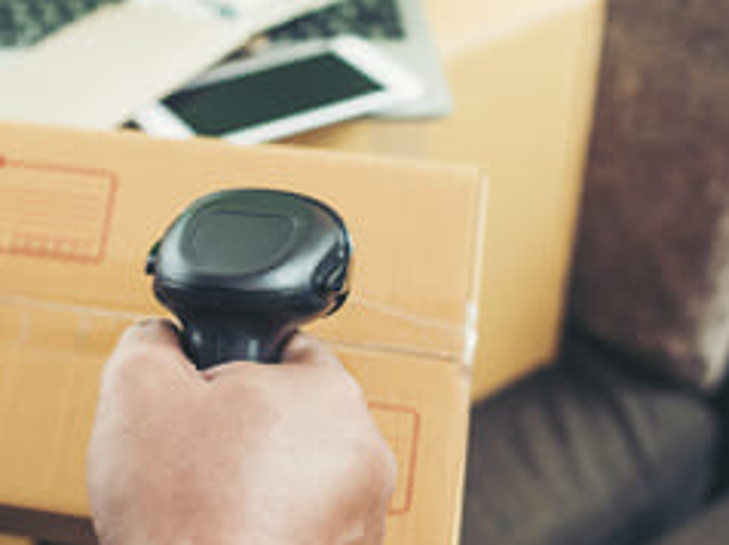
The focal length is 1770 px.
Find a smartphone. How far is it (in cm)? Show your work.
Pixel: (283, 93)
Edges: (136, 120), (411, 75)
Size in the image = sqrt((411 - 136)**2 + (120 - 75)**2) = 279 px
True size ~ 16.1 cm
Distance from the camera = focal length * true size / size in the image = 1770 * 16.1 / 279 = 102.1 cm
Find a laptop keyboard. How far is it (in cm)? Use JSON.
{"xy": [78, 1], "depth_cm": 114.5}
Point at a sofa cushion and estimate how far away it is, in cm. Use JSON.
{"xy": [687, 7], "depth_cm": 120.2}
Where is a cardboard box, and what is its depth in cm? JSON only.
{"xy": [476, 38], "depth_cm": 108.9}
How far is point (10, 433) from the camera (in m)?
0.83
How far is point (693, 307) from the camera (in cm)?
121.4
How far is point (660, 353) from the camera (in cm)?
124.5
